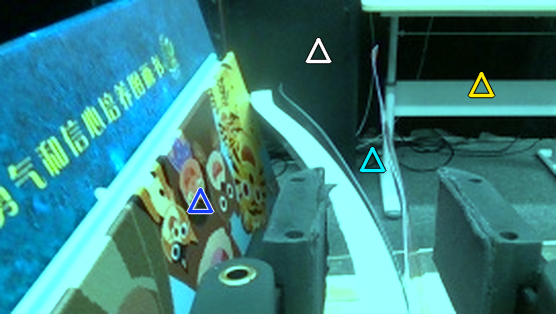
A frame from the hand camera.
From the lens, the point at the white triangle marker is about 5.1 feet away.
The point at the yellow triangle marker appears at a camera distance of 5.5 feet.
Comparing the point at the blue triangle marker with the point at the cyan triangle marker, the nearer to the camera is the point at the blue triangle marker.
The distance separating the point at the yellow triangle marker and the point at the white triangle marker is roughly 2.2 feet.
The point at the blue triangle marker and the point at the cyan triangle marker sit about 6.1 feet from each other.
